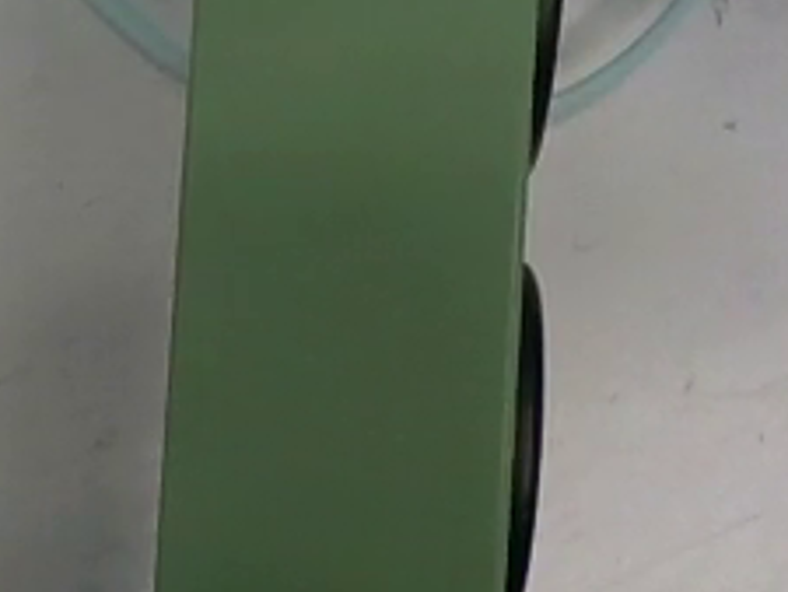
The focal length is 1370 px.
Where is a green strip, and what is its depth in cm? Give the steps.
Position in the image: (337, 443)
Edge pixels: (178, 305), (517, 325)
Span in pixels = sqrt((517 - 178)^2 + (325 - 305)^2) = 340 px
Real span ≈ 2.8 cm
Distance = focal length * real span / span in pixels = 1370 * 2.8 / 340 = 11.3 cm
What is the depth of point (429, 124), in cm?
11.2
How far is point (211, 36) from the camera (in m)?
0.11
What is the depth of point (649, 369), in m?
0.22
